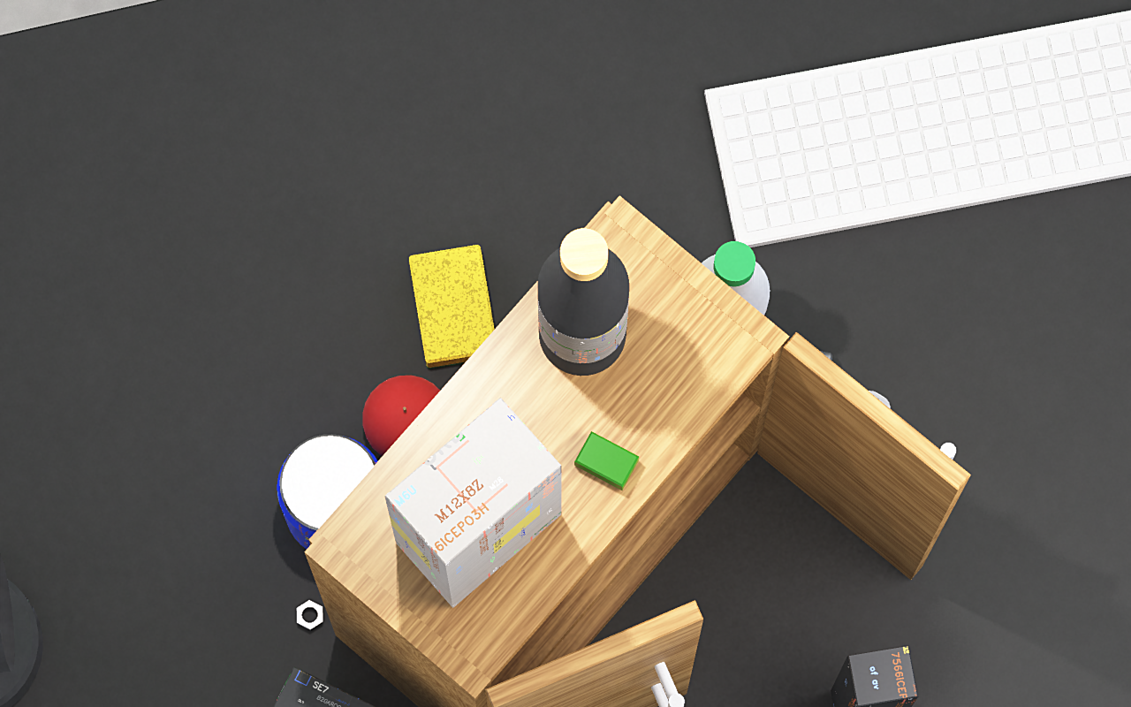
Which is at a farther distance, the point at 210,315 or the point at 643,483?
the point at 210,315

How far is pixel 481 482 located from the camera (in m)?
2.55

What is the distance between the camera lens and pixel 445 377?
3.13m

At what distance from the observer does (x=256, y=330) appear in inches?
123.69

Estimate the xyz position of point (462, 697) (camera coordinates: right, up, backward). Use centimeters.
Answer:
(-7.1, -23.6, -275.6)

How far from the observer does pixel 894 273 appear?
3.15 meters

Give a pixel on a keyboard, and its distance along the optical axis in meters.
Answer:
[925,130], 3.159 meters

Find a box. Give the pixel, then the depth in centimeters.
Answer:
(476, 502), 254.6 centimeters

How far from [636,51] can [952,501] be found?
0.57 metres

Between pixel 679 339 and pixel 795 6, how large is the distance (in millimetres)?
534

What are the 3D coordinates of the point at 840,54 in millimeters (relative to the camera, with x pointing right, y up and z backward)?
(218, 237, -3191)

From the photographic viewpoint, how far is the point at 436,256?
3.13 metres

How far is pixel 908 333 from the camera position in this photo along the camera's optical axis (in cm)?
314.1

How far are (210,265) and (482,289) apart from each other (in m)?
0.22

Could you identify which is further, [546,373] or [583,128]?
[583,128]

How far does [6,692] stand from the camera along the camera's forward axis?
304.5cm

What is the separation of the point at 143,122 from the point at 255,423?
26.0cm

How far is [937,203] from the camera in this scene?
3150 mm
